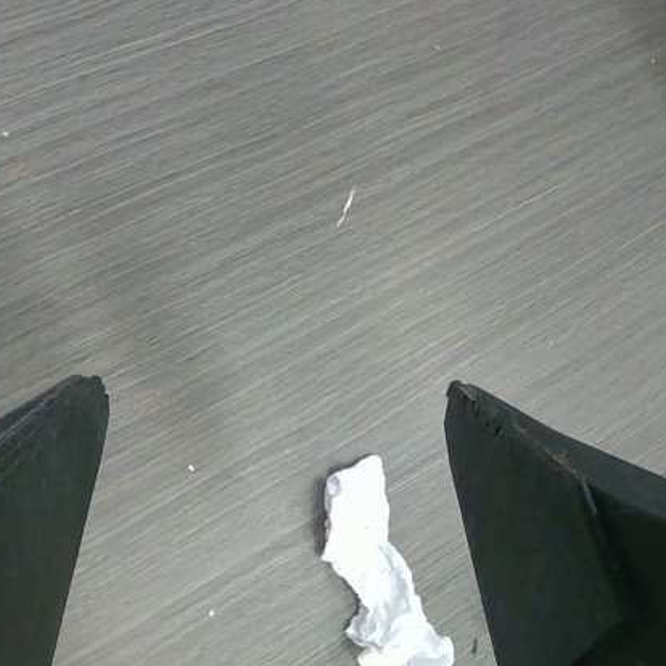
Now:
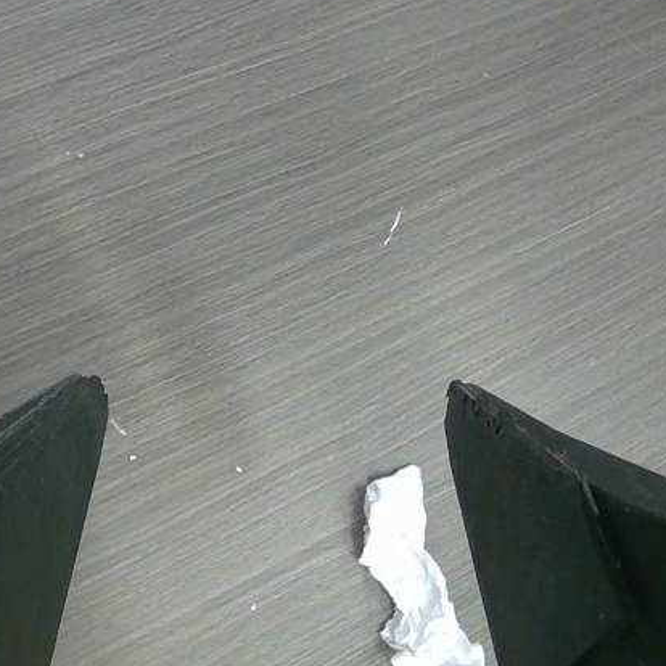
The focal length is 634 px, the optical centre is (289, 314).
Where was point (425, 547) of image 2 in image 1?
[389, 539]
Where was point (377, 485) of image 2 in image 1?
[337, 477]
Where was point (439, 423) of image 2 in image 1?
[402, 412]
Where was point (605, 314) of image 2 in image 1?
[563, 292]
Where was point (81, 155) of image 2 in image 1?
[6, 134]
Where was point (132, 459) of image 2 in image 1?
hidden
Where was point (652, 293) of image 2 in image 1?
[608, 270]
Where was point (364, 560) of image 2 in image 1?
[326, 556]
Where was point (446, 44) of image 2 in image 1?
[396, 14]
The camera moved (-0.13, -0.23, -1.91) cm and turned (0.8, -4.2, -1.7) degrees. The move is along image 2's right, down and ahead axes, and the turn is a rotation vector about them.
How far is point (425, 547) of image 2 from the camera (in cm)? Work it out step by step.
In image 1: (389, 539)
Lens distortion: small
With the camera's turn undone = (389, 539) rotated by (-0.8, 4.2, 1.7) degrees = (431, 556)
Parallax in y = 556 − 547 = 9 px, too small to triangulate
Depth ≈ 35.1 cm
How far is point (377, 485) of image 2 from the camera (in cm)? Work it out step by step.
In image 1: (337, 477)
Lens distortion: small
With the camera's turn undone = (337, 477) rotated by (-0.8, 4.2, 1.7) degrees = (379, 490)
Parallax in y = 490 − 485 = 5 px, too small to triangulate
Depth ≈ 34.2 cm
